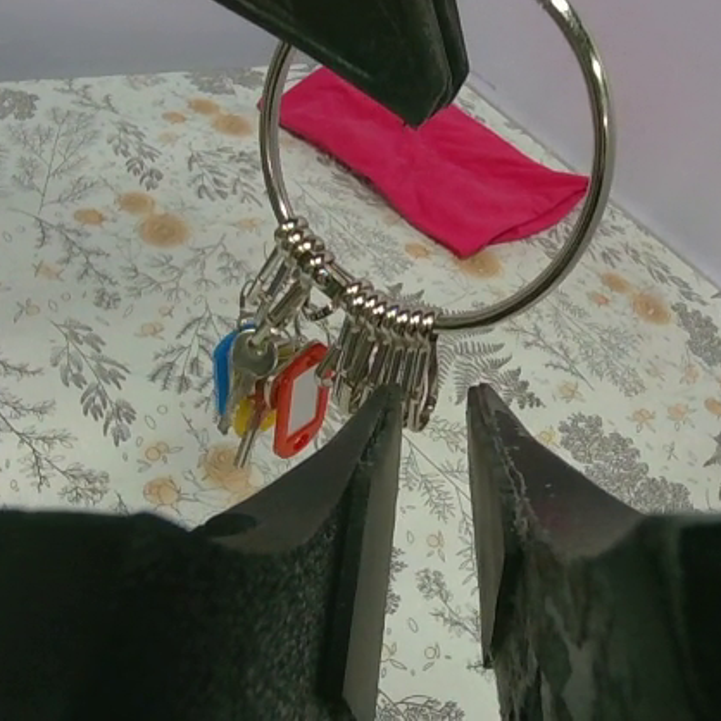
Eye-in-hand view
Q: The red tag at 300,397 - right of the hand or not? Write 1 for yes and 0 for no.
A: 0
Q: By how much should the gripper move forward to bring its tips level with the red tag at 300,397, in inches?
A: 1.2 in more.
